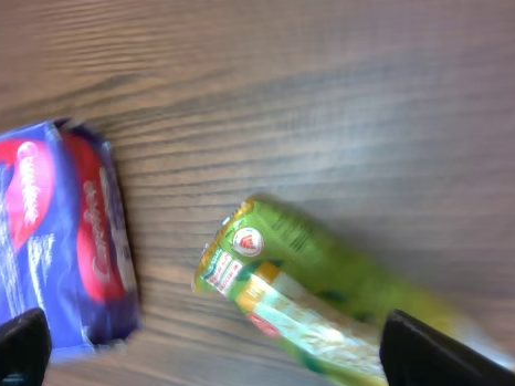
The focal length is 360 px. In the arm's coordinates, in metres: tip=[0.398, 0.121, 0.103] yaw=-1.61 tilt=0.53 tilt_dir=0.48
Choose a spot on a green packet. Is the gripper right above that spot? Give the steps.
Green packet: at (311, 289)
Spot straight below the gripper: (255, 280)
Error right in the image ~ 0.023 m
Error up in the image ~ -0.004 m
Image right, in the arm's axes = (cos(yaw), sin(yaw)) = (cos(-1.61), sin(-1.61)) = (-0.039, -0.999)
Image up, in the arm's axes = (-sin(yaw), cos(yaw)) = (0.999, -0.039)
Move = error right * image right + error up * image up = 0.023 * (-0.039, -0.999) + (-0.004) * (0.999, -0.039) = (-0.005, -0.023) m
Goal = tip + move = (0.398, 0.121) + (-0.005, -0.023) = (0.393, 0.098) m
Distance to move = sqrt((-0.005)**2 + (-0.023)**2) = 0.024 m
Lined up (within 0.02 m)? 0.024 >= 0.02, so no
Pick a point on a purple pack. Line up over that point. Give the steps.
Purple pack: at (19, 241)
Spot straight below the gripper: (255, 280)
Error right in the image ~ -0.120 m
Error up in the image ~ 0.013 m
Image right, in the arm's axes = (cos(yaw), sin(yaw)) = (cos(-1.61), sin(-1.61)) = (-0.039, -0.999)
Image up, in the arm's axes = (-sin(yaw), cos(yaw)) = (0.999, -0.039)
Move = error right * image right + error up * image up = -0.120 * (-0.039, -0.999) + 0.013 * (0.999, -0.039) = (0.018, 0.119) m
Goal = tip + move = (0.398, 0.121) + (0.018, 0.119) = (0.416, 0.240) m
Distance to move = sqrt(0.018**2 + 0.119**2) = 0.120 m
Lined up before the move (within 0.02 m)? 0.120 >= 0.02, so no
